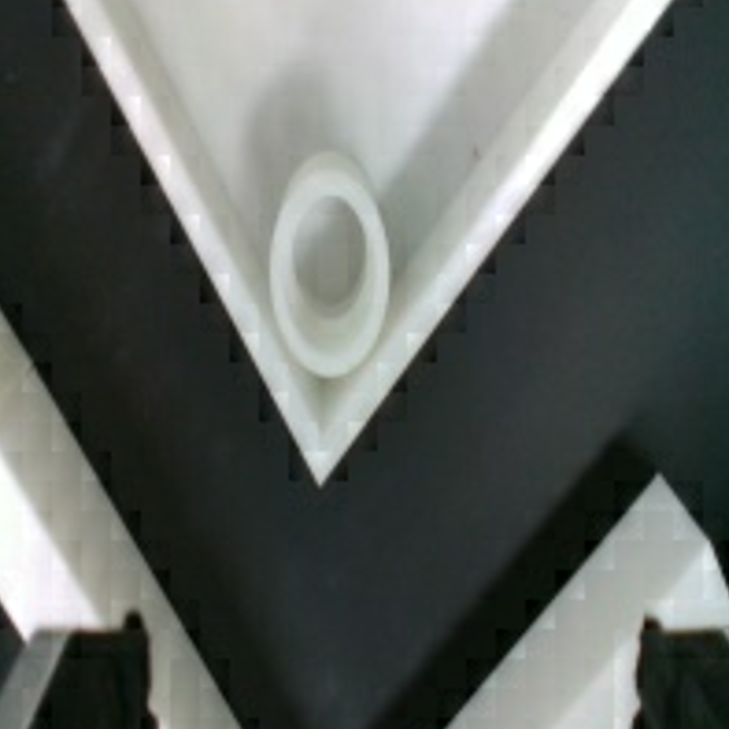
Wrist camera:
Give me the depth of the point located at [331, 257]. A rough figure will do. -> approx. 19 cm
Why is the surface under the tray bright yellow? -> It isn't yellow; it's dark, nearly black.
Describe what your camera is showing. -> A white ring-shaped piece sits in the corner of a white tray on a dark surface, with other white objects and dark gripper fingers near the bottom of the view.
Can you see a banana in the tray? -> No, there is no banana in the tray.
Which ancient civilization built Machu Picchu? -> The Inca
